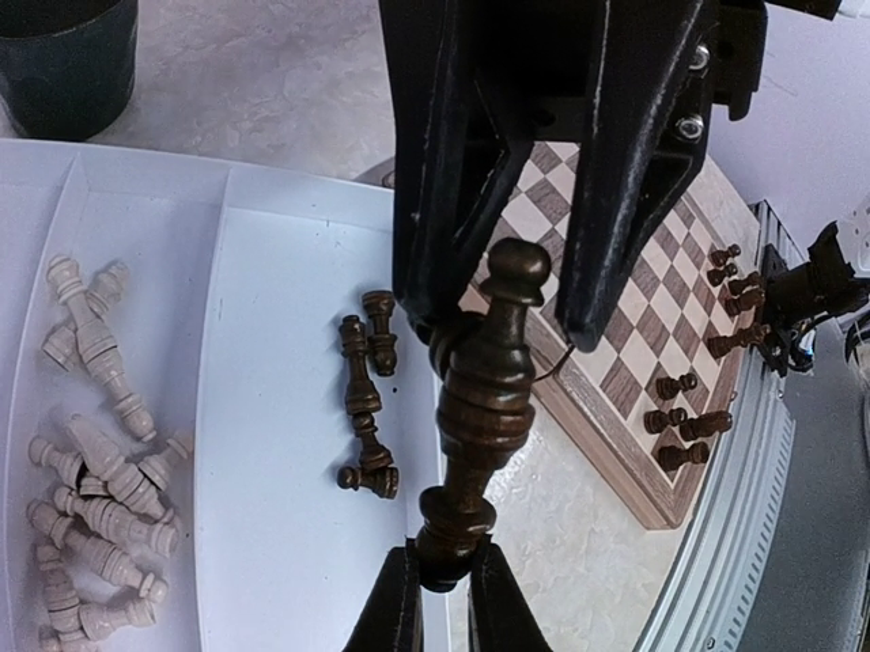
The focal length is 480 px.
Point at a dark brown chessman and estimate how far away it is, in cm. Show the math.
Pixel: (378, 302)
Endpoints: (378, 291), (381, 375)
Span in the image = sqrt((381 - 378)^2 + (375 - 291)^2) = 84 px
True span ≈ 4.2 cm
Distance from the camera = focal length * true span / span in the image = 480 * 4.2 / 84 = 24.0 cm
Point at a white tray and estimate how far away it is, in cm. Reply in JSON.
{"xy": [291, 546], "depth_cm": 19.5}
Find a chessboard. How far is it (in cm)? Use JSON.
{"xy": [600, 394], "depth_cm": 27.3}
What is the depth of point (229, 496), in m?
0.190
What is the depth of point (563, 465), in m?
0.277
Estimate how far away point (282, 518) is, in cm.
19.7
